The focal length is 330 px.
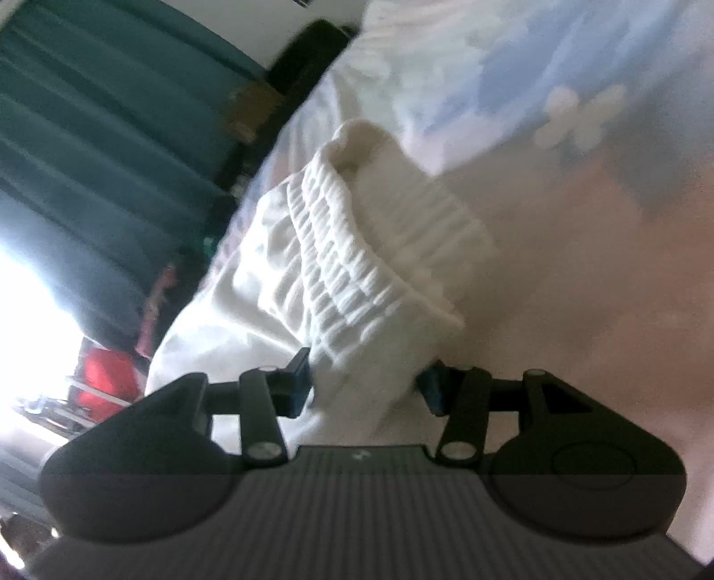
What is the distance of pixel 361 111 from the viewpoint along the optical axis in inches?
13.83

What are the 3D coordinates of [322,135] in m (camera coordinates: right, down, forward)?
(-0.053, -0.189, 0.390)

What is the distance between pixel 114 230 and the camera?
1165 mm

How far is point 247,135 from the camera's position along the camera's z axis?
48.24 inches

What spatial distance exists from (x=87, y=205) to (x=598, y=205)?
1.676 metres

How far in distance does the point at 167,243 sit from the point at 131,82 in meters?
0.823

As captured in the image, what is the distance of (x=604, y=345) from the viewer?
101 millimetres

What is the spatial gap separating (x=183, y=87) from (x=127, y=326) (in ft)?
3.785

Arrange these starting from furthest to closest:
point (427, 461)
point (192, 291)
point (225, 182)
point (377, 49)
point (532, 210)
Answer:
point (225, 182) > point (192, 291) > point (377, 49) > point (532, 210) > point (427, 461)

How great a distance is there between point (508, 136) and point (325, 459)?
7.29 inches

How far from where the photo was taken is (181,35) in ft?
3.554

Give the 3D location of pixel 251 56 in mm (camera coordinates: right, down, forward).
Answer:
(-564, -1138, 1300)

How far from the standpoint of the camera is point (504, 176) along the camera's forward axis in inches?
6.30

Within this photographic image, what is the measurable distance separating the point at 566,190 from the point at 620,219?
0.031 m

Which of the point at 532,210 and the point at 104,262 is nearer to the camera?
the point at 532,210

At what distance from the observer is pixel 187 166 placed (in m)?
1.299

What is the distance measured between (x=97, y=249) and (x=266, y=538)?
1621mm

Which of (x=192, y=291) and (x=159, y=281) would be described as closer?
(x=192, y=291)

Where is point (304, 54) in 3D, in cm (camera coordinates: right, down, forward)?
(-24.9, -95.9, 112.5)

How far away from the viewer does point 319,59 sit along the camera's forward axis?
3.043ft

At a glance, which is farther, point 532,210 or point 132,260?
point 132,260

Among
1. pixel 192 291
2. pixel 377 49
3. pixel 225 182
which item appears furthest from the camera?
pixel 225 182

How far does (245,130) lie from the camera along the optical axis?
1.211m
